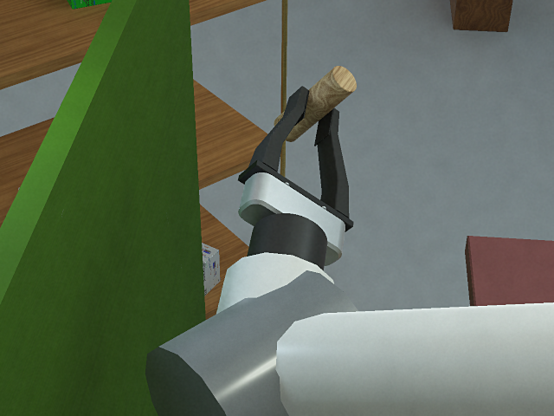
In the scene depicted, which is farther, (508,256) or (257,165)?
(508,256)

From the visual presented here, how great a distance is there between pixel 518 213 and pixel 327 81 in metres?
1.770

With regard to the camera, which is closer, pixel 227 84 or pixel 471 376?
pixel 471 376

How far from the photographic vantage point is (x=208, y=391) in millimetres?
549

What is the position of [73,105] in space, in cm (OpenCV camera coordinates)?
(-14.1, -7.1, 68.5)

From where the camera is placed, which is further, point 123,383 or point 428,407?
point 123,383

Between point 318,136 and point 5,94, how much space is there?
225.9 centimetres

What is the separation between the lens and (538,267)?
1175 millimetres

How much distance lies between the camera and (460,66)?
3005 mm

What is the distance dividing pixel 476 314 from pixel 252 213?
0.678 ft

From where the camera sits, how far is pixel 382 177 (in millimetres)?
2549

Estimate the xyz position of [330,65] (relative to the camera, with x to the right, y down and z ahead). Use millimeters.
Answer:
(162, -433, 3004)

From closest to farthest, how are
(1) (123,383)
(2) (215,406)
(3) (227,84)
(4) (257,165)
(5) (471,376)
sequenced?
1. (5) (471,376)
2. (2) (215,406)
3. (4) (257,165)
4. (1) (123,383)
5. (3) (227,84)

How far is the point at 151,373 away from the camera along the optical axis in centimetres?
60.6

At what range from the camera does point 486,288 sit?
3.759ft

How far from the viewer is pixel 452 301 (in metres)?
2.183

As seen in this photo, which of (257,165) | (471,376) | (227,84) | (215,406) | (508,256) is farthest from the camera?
(227,84)

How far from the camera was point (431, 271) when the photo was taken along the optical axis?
2260 mm

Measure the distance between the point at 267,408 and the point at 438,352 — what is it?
106 millimetres

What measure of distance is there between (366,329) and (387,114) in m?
2.276

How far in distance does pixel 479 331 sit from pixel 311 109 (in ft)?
1.011

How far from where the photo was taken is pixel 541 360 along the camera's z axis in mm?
482

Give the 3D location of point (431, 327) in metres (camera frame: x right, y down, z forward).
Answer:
(0.083, 0.064, 0.528)
